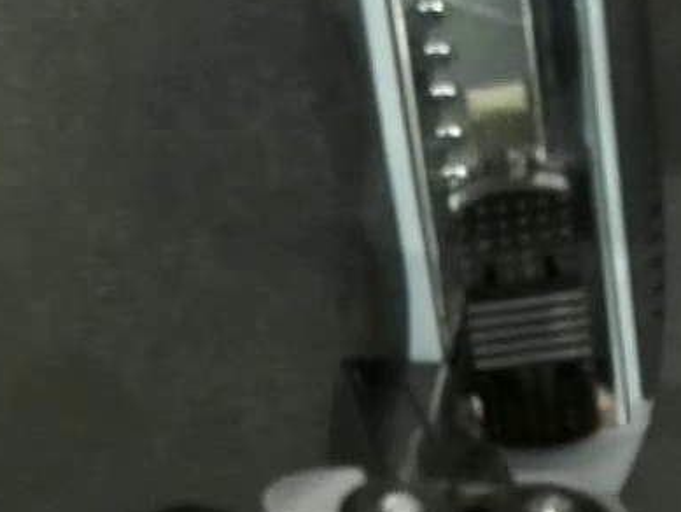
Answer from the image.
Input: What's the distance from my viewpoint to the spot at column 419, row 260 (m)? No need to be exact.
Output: 0.16
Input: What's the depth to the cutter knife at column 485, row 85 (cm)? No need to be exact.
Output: 15
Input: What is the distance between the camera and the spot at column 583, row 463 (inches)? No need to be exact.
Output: 6
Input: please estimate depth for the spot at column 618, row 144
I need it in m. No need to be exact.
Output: 0.15
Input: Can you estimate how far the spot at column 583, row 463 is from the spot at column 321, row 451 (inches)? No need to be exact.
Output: 2
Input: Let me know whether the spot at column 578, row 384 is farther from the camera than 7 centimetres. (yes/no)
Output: yes
